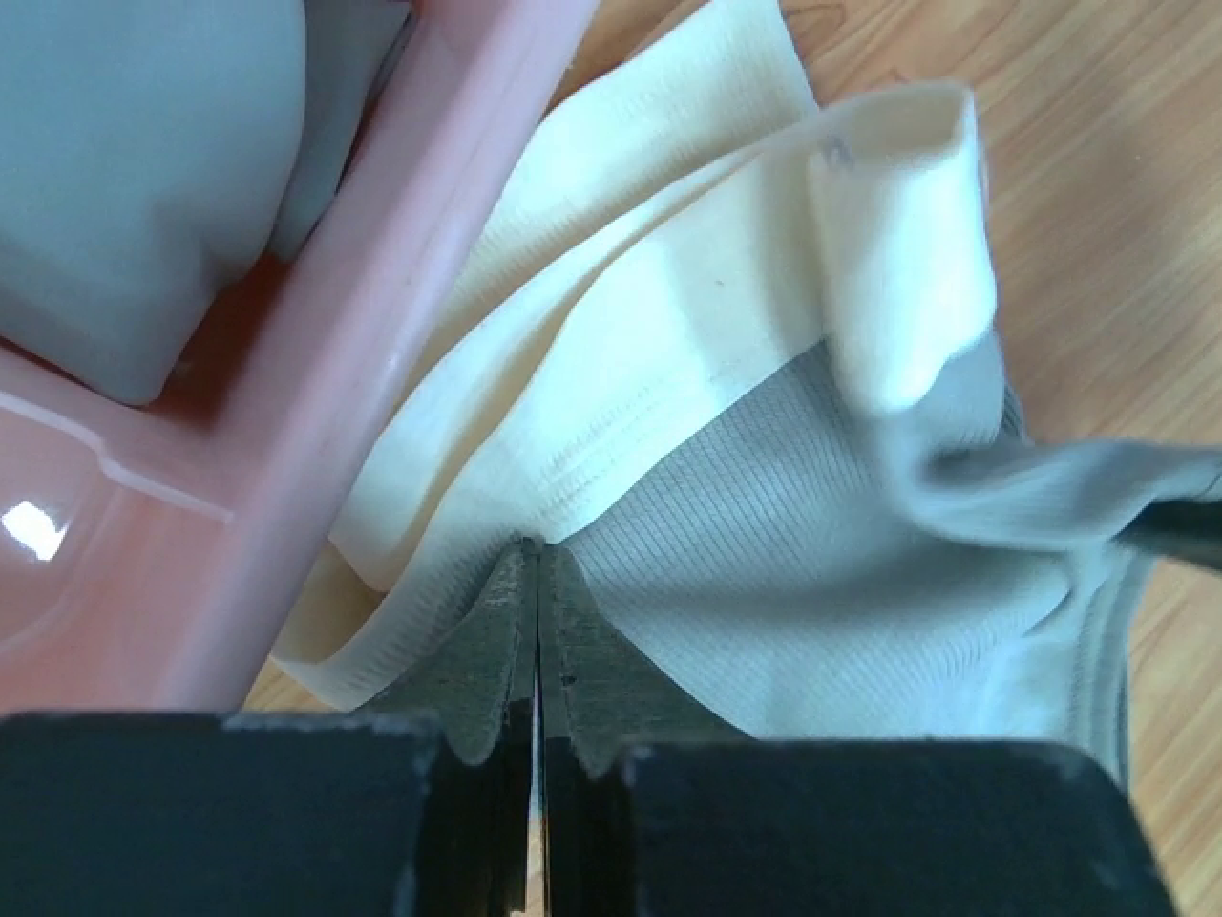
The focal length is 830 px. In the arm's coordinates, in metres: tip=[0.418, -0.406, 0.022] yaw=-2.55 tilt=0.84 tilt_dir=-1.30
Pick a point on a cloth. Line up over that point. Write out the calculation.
Cloth: pixel (33, 148)
Where the gripper would land: (527, 556)
Offset right in the picture ≈ -0.067 m
Offset up in the picture ≈ 0.053 m
Picture right, in the arm's axes = (cos(yaw), sin(yaw)) = (cos(-2.55), sin(-2.55)) = (-0.830, -0.558)
Picture up, in the arm's axes = (-sin(yaw), cos(yaw)) = (0.558, -0.830)
Move = offset right · picture right + offset up · picture up = -0.067 · (-0.830, -0.558) + 0.053 · (0.558, -0.830) = (0.085, -0.007) m
Goal = tip + move = (0.418, -0.406) + (0.085, -0.007) = (0.503, -0.413) m
Distance to move = √(0.085² + (-0.007)²) = 0.085 m
Lined up before moving (within 0.02 m)? 0.085 ≥ 0.02, so no
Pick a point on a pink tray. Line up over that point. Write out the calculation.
Pink tray: pixel (10, 545)
Where the gripper would land: (527, 556)
Offset right in the picture ≈ -0.083 m
Offset up in the picture ≈ 0.008 m
Picture right, in the arm's axes = (cos(yaw), sin(yaw)) = (cos(-2.55), sin(-2.55)) = (-0.830, -0.558)
Picture up, in the arm's axes = (-sin(yaw), cos(yaw)) = (0.558, -0.830)
Move = offset right · picture right + offset up · picture up = -0.083 · (-0.830, -0.558) + 0.008 · (0.558, -0.830) = (0.073, 0.040) m
Goal = tip + move = (0.418, -0.406) + (0.073, 0.040) = (0.491, -0.366) m
Distance to move = √(0.073² + 0.040²) = 0.083 m
Lined up before moving (within 0.02 m)? 0.083 ≥ 0.02, so no
